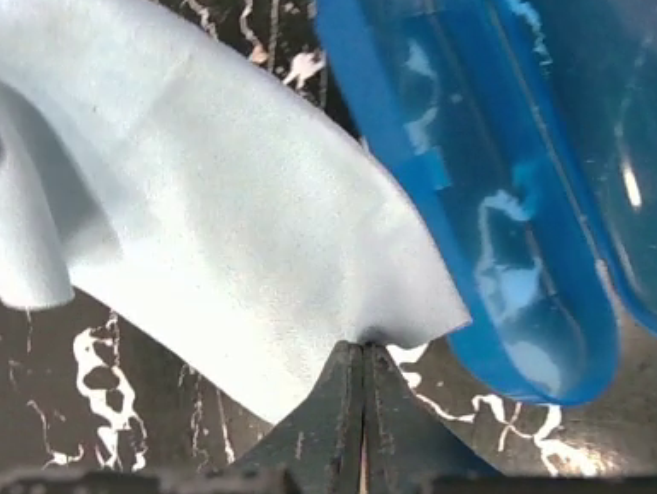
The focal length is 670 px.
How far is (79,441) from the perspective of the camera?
288 millimetres

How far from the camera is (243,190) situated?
14.6cm

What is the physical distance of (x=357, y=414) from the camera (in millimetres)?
102

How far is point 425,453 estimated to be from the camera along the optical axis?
0.084 meters

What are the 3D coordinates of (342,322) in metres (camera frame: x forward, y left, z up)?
(0.145, -0.003, -0.016)

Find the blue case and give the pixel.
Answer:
(550,137)

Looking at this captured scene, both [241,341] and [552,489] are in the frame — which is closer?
[552,489]

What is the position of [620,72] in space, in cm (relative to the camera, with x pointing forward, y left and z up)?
(21.6, -9.6, 5.7)

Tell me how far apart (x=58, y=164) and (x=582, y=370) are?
6.88 inches

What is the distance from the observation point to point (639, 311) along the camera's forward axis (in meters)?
0.218

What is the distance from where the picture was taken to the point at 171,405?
0.274m

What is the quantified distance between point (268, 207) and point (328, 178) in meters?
0.014

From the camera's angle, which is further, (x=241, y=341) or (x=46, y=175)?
(x=241, y=341)

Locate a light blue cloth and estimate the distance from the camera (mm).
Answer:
[176, 161], 143 mm

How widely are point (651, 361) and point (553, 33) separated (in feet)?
0.378

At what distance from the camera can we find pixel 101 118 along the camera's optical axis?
5.27 inches

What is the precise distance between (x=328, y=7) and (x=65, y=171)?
0.305 feet

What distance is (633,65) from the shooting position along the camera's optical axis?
214 mm

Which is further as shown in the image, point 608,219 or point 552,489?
point 608,219
